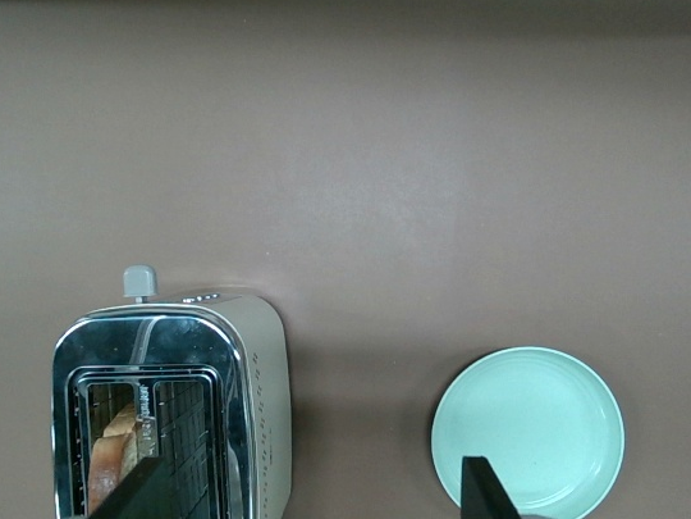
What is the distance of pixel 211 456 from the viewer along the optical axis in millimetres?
362

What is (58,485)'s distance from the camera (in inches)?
14.56

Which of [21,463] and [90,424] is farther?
[21,463]

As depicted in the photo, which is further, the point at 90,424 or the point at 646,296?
the point at 646,296

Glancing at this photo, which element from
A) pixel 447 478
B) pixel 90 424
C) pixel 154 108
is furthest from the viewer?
pixel 154 108

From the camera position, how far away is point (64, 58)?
0.56m

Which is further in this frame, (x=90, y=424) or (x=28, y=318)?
(x=28, y=318)

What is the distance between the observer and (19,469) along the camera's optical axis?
1.839 feet

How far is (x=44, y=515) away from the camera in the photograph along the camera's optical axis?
0.56 meters

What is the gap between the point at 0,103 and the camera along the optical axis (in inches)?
22.12

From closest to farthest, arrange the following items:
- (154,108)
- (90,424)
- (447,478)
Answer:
(90,424), (447,478), (154,108)

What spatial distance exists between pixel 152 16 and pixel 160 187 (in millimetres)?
188

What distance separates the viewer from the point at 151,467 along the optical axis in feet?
0.45

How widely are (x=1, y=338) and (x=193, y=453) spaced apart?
299 mm

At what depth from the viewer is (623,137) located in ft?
1.72

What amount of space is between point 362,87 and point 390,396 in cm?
33.6

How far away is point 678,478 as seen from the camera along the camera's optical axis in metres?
0.52

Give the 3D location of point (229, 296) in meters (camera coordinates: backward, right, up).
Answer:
(-0.480, -0.112, -0.036)

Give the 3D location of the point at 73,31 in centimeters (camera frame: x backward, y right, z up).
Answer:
(-55.8, -30.2, 25.3)

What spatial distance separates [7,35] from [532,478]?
0.76m

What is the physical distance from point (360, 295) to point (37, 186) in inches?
15.08

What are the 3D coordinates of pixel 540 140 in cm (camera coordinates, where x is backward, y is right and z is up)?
(-52.9, 20.8, 12.6)

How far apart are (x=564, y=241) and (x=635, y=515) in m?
0.31
